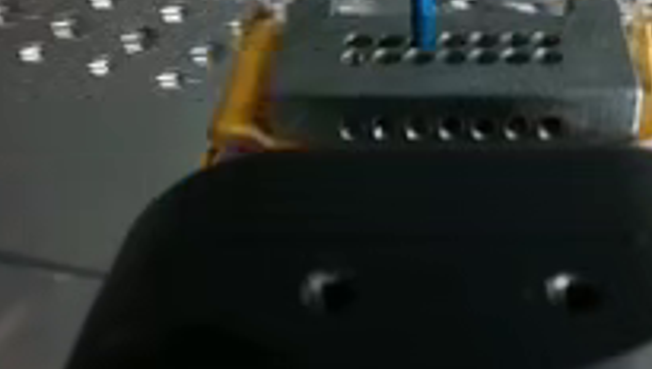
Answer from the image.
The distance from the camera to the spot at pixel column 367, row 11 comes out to 10.5 in.
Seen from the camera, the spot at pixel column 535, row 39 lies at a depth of 4.6 in.
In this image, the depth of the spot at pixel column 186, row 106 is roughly 11.3 in.
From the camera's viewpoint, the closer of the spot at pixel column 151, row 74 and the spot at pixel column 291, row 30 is the spot at pixel column 291, row 30.
